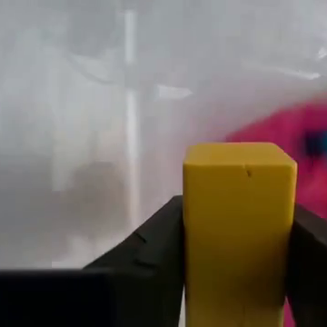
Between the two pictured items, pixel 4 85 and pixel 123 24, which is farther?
pixel 123 24

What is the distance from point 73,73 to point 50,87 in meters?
0.01

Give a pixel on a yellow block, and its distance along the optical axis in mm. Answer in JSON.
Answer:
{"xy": [240, 218], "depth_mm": 80}

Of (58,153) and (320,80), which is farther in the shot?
(320,80)

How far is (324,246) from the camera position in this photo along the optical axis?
2.60 inches

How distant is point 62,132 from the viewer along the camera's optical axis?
0.17 meters

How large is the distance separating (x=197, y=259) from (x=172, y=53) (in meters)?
0.16

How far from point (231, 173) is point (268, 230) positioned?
0.77 inches

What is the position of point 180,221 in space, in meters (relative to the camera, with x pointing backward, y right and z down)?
(-0.088, 0.005, 0.017)

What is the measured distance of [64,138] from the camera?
0.570 feet

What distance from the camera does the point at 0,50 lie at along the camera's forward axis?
16.3 cm

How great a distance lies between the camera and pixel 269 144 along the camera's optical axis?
9.8 cm

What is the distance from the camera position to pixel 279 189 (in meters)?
0.08

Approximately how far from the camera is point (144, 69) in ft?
0.64

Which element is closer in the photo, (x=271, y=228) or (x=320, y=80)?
(x=271, y=228)

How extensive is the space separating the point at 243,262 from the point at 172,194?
0.384ft

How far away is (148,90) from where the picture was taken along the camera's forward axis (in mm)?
196

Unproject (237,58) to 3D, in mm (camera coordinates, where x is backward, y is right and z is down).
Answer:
(-228, 57, -81)
